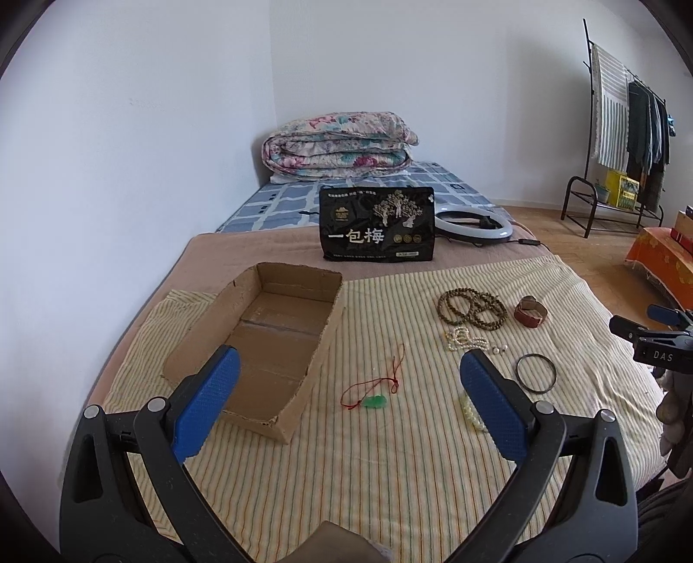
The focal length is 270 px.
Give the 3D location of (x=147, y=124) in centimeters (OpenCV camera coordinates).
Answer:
(-46.7, -34.9, 41.9)

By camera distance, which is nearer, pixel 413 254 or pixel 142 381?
pixel 142 381

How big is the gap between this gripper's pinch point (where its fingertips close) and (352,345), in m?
0.243

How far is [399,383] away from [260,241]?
50.0 cm

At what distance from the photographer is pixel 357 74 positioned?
1305mm

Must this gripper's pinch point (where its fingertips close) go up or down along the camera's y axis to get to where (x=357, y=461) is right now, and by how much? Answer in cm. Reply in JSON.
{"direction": "down", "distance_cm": 16.0}

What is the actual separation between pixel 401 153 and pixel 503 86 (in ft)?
3.563

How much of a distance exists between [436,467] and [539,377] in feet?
0.635

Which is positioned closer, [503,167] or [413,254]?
[413,254]

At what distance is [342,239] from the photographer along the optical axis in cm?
54.2

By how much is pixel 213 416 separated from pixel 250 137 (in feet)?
4.211

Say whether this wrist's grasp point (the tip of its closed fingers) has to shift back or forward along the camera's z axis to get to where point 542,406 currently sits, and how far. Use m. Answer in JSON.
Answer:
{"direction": "back", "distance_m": 0.067}

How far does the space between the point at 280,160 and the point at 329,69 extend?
75.8 centimetres

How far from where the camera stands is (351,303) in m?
0.443

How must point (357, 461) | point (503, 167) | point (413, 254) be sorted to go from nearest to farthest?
1. point (357, 461)
2. point (413, 254)
3. point (503, 167)

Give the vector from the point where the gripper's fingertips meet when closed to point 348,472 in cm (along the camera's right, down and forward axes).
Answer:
(0.2, 16.7, 8.5)

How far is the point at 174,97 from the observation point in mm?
490

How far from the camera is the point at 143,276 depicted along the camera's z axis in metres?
0.466

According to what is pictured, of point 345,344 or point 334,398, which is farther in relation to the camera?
point 345,344

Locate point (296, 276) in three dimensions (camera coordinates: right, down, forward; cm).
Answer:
(-8.3, 0.5, 43.6)

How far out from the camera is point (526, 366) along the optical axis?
0.298 meters

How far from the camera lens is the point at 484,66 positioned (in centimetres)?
120.2

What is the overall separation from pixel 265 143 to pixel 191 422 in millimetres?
1248

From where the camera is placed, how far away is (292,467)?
0.221 meters

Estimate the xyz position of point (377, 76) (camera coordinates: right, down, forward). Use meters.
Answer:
(0.185, -1.214, 1.311)

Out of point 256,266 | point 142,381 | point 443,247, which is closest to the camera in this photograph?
point 142,381

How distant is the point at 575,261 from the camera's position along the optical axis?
1.085 metres
